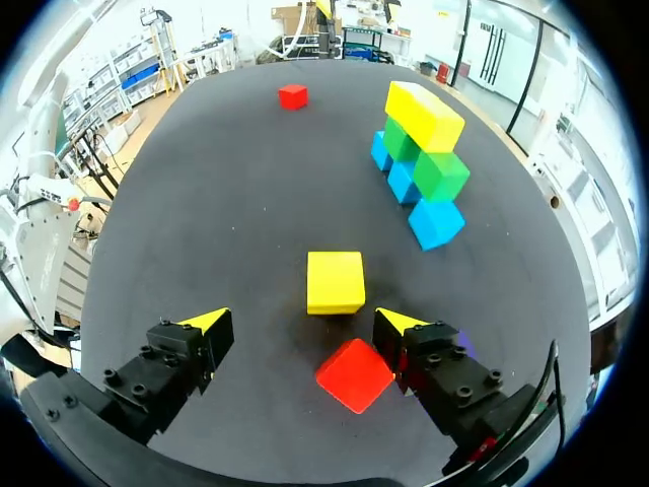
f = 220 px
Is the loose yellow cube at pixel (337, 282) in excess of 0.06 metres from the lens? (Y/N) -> Y
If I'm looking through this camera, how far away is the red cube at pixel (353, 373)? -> 0.084 metres
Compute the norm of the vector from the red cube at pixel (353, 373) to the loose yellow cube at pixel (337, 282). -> 0.048 metres
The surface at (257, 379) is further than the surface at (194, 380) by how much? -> 0.045 metres
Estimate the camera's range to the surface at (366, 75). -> 0.375 metres
